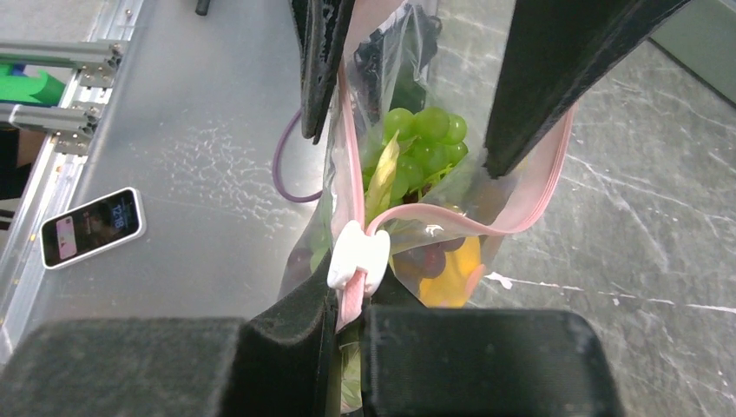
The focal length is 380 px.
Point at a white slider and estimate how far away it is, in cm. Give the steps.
Location: (361, 251)
Endpoints: (333, 251), (386, 266)
Size in pixels = sqrt((386 - 333)**2 + (266 - 251)**2) = 55 px
Real size ~ 1.2 cm
Depth = focal length * real size / size in pixels = 380 * 1.2 / 55 = 8.3 cm
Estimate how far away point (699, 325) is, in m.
0.424
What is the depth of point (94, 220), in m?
0.537
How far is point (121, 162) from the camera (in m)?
0.568
